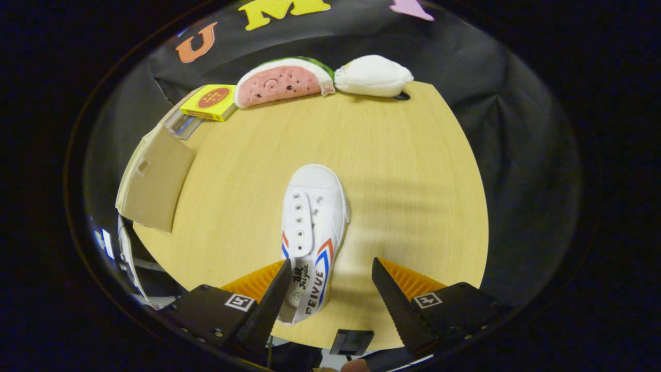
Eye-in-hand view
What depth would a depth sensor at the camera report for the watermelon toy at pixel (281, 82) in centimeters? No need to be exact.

32 centimeters

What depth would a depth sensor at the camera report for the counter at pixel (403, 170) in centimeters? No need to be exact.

24 centimeters

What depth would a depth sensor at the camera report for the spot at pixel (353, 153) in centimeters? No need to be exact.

27 centimeters

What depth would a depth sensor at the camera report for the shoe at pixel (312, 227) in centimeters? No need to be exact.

18 centimeters

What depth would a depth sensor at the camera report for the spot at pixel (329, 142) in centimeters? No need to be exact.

29 centimeters

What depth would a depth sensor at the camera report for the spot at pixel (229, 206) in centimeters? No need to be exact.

26 centimeters

